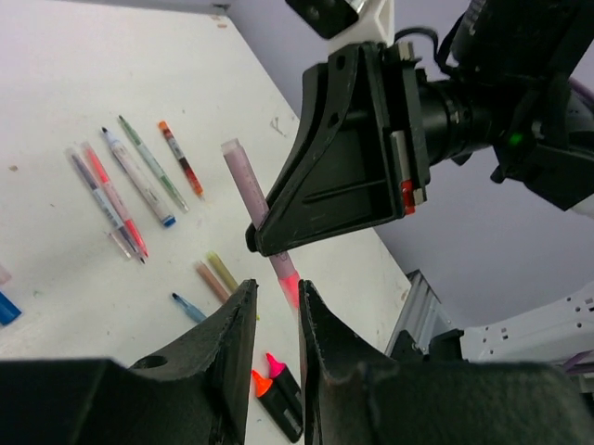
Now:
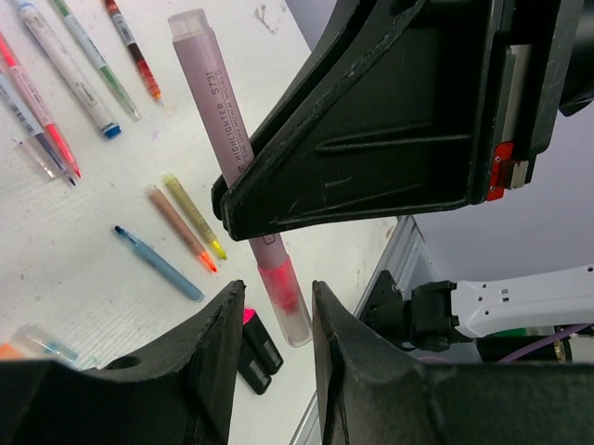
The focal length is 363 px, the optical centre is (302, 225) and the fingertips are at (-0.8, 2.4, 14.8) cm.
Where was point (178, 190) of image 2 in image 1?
[218, 264]
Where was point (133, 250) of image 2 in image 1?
[185, 312]
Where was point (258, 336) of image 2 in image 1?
[289, 386]
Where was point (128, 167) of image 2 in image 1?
[181, 248]
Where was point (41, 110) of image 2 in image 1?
[123, 210]
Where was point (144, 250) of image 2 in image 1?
[194, 312]
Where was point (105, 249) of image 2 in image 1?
[165, 312]
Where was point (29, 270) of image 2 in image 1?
[113, 327]
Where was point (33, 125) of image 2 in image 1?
[118, 221]
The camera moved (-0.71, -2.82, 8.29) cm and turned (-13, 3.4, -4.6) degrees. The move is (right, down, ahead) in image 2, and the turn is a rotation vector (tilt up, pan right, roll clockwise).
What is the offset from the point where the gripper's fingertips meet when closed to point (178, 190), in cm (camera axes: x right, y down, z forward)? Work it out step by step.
In image 1: (218, 264)
Lens distortion: small
Corrected for the turn = (218, 264) rotated by (13, -3.4, 4.6) degrees = (195, 173)
Parallax in x = 195 - 178 = 17 px
Pixels from centre = 195 - 302 = -107 px
Depth = (focal length * move right - pixels from centre * move ahead) / parallax = (363 * (-0.71) - (-107) * 8.29) / 17 = (-257.73 - (-887.03)) / 17 = 629.3 / 17 = 37.0 cm
Right of the camera = (x - centre x) * depth / focal length = (178 - 302) * 37.0 / 363 = -12.6 cm
Down from the camera = (y - centre y) * depth / focal length = (190 - 225) * 37.0 / 363 = -3.6 cm
Offset = (right, down, depth) - fingertips = (-12.6, -3.6, 37.0) - (-0.8, 2.4, 14.8) = (-11.8, -6.0, 22.2) cm
Would the fingertips close on that exact spot? no
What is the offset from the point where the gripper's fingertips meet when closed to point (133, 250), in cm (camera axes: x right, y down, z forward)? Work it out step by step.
In image 1: (185, 312)
Lens distortion: small
Corrected for the turn = (185, 312) rotated by (13, -3.4, 4.6) degrees = (161, 219)
Parallax in y = 219 - 250 = -31 px
Pixels from centre = 219 - 225 = -6 px
Depth = (focal length * move down - pixels from centre * move ahead) / parallax = (363 * (-2.82) - (-6) * 8.29) / (-31) = (-1023.66 - (-49.74)) / (-31) = -973.92 / (-31) = 31.4 cm
Right of the camera = (x - centre x) * depth / focal length = (133 - 302) * 31.4 / 363 = -14.6 cm
Down from the camera = (y - centre y) * depth / focal length = (250 - 225) * 31.4 / 363 = 2.2 cm
Offset = (right, down, depth) - fingertips = (-14.6, 2.2, 31.4) - (-0.8, 2.4, 14.8) = (-13.8, -0.2, 16.6) cm
Would the fingertips close on that exact spot? no
